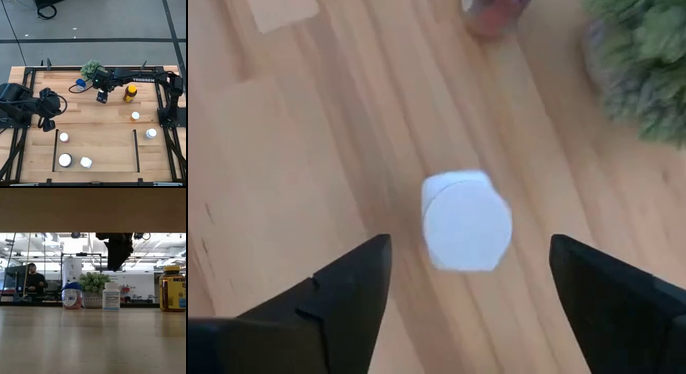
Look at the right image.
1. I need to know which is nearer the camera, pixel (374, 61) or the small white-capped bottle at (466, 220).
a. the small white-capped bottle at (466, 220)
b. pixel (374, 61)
a.
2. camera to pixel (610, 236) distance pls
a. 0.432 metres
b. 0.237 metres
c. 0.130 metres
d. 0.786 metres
b.
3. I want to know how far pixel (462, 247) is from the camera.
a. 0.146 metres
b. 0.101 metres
a.
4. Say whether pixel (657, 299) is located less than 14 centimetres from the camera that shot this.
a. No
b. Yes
b.
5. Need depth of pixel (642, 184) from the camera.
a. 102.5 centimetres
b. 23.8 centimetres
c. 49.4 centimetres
b.
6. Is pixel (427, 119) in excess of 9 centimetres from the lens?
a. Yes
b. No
a.
